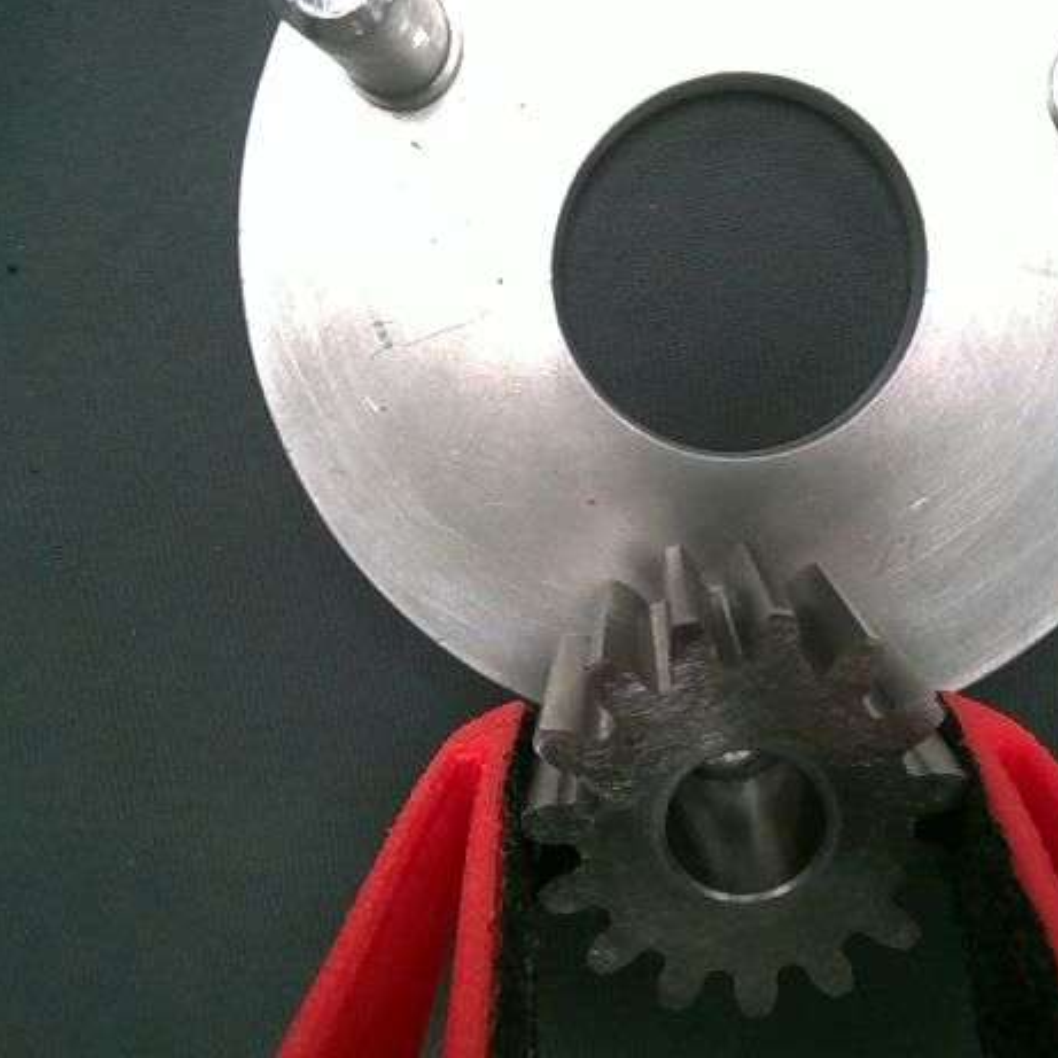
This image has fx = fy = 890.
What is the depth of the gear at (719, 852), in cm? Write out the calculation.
True size ~ 4.8 cm
Endpoints: (674, 1005), (804, 572)
Size in pixels = sqrt((804 - 674)**2 + (1005 - 572)**2) = 452 px
Depth = focal length * true size / size in pixels = 890 * 4.8 / 452 = 9.5 cm
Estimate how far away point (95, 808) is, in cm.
14.3
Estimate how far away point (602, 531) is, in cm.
12.7
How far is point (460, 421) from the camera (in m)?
0.124
